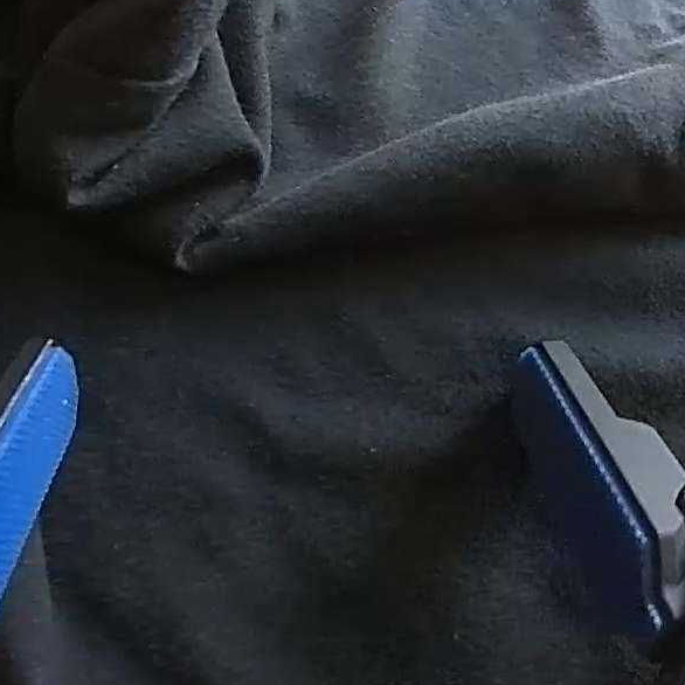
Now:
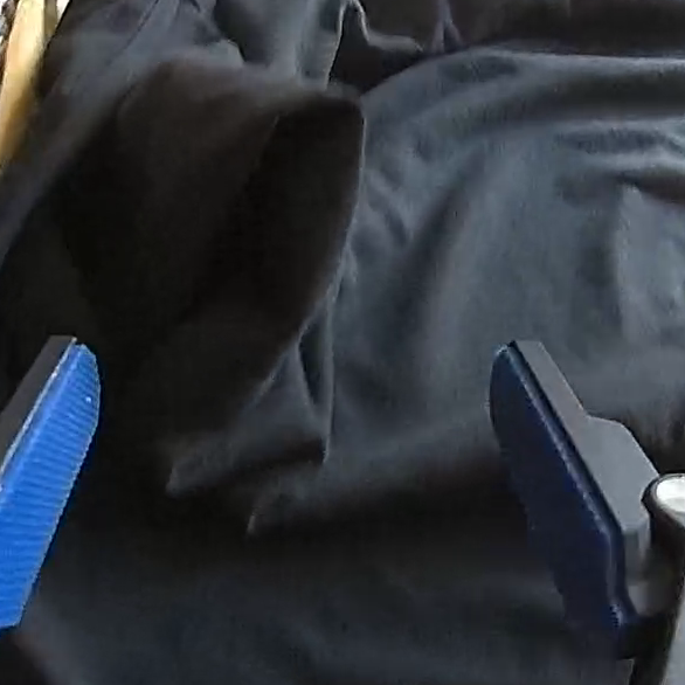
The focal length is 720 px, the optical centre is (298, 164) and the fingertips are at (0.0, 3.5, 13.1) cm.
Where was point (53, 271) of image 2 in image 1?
out of view
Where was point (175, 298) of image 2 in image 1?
out of view
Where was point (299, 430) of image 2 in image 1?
[229, 139]
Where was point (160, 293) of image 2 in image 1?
out of view
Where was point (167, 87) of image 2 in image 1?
out of view
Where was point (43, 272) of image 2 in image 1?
out of view
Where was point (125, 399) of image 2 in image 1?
[19, 111]
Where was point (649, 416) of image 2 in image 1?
[647, 122]
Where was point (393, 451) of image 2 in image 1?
[345, 167]
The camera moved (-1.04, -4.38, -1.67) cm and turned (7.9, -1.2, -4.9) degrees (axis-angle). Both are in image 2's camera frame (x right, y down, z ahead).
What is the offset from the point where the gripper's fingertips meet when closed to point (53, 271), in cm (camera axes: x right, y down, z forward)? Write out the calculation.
Match in image 1: out of view, so can't triangulate
Estimated depth ≈ 15.3 cm
Right of the camera ≈ -5.5 cm
Down from the camera ≈ 2.4 cm
From the fingertips = (right, down, depth) - fingertips = (-5.5, 2.4, 15.3) - (0.0, 3.5, 13.1) = (-5.5, -1.1, 2.2) cm
Between the fingers? no
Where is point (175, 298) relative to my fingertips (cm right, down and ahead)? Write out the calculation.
Match in image 1: out of view, so can't triangulate
Estimated depth ≈ 13.7 cm
Right of the camera = (x - centre x) · depth / focal length = (175 - 298) · 13.7 / 720 = -2.3 cm
Down from the camera = (y - centre y) · depth / focal length = (298 - 164) · 13.7 / 720 = 2.5 cm
From the fingertips = (right, down, depth) - fingertips = (-2.3, 2.5, 13.7) - (0.0, 3.5, 13.1) = (-2.3, -1.0, 0.6) cm
Between the fingers? maybe
